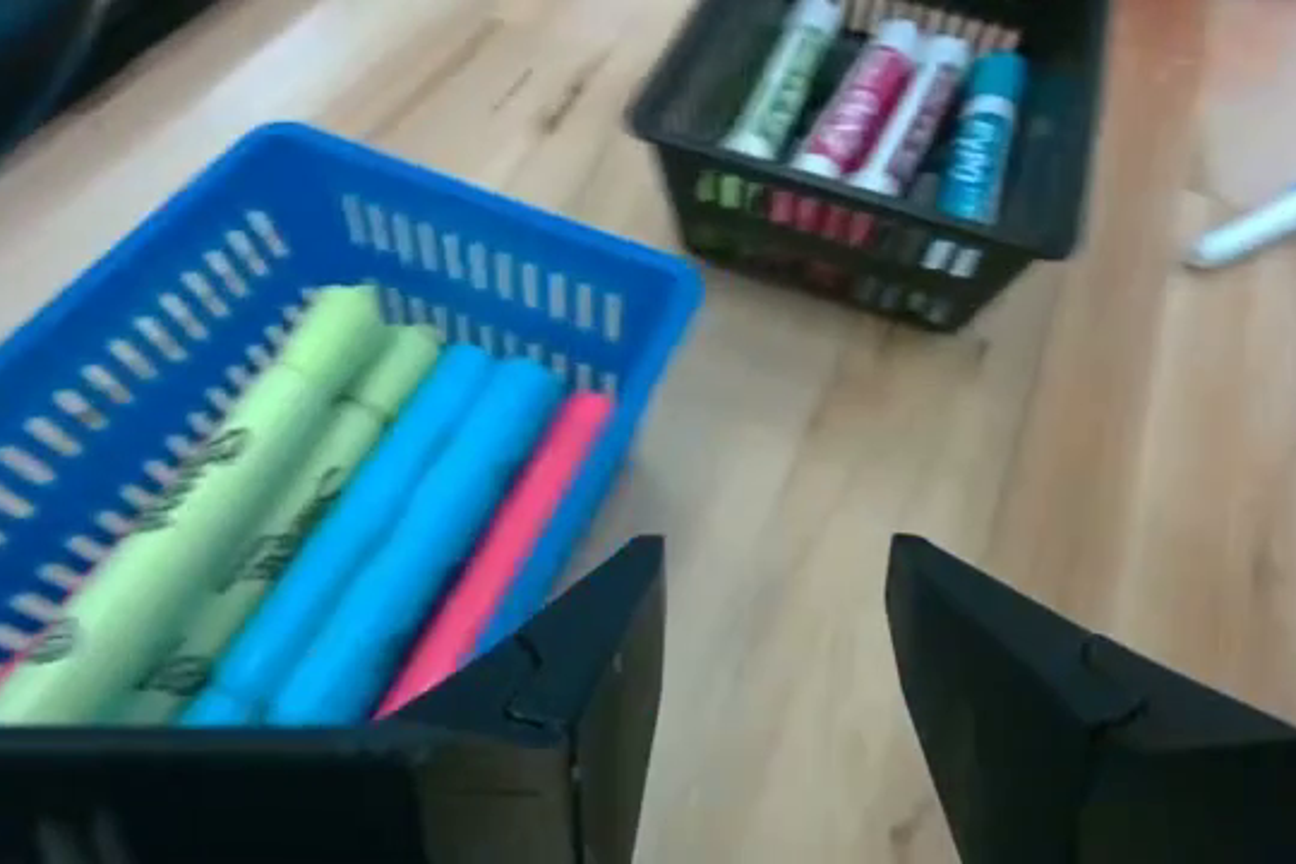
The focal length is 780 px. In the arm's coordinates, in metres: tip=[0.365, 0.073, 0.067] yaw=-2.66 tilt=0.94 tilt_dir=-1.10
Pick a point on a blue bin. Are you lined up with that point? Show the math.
Blue bin: pixel (150, 332)
Where the gripper would land if lowered straight down: (753, 718)
Error right in the picture ≈ -0.129 m
Error up in the picture ≈ 0.065 m
Picture right, in the arm's axes = (cos(yaw), sin(yaw)) = (cos(-2.66), sin(-2.66)) = (-0.886, -0.463)
Picture up, in the arm's axes = (-sin(yaw), cos(yaw)) = (0.463, -0.886)
Move = error right · picture right + error up · picture up = -0.129 · (-0.886, -0.463) + 0.065 · (0.463, -0.886) = (0.144, 0.002) m
New position = tip + move = (0.365, 0.073) + (0.144, 0.002) = (0.509, 0.075) m
Length of the move = √(0.144² + 0.002²) = 0.144 m
Lined up (within 0.02 m)? 0.144 ≥ 0.02, so no
